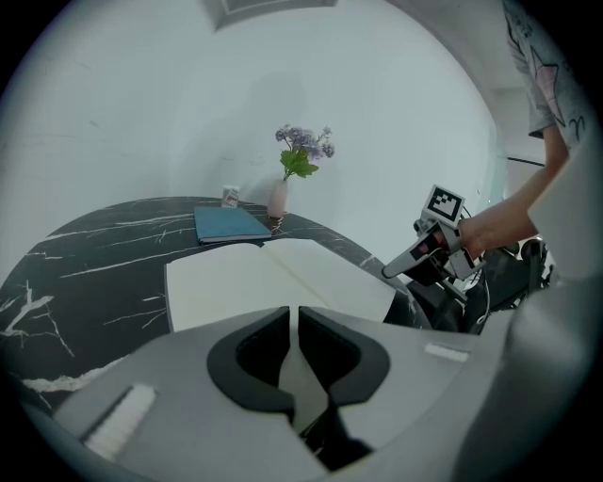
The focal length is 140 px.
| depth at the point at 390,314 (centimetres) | 16.8 |
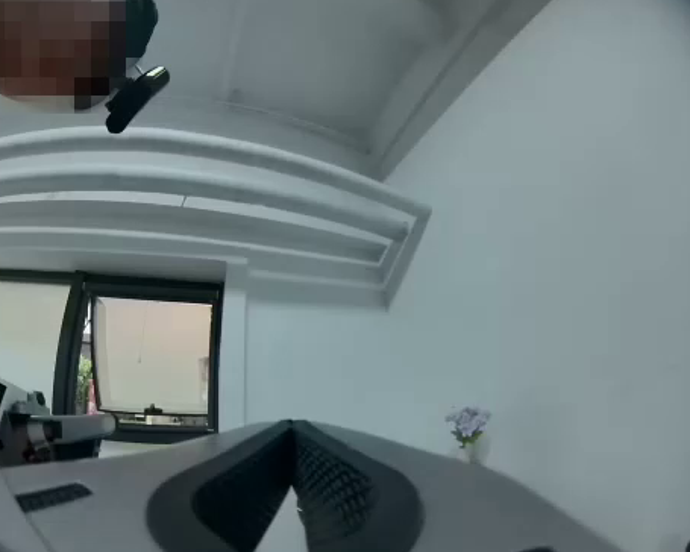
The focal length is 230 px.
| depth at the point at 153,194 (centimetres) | 89.3 |
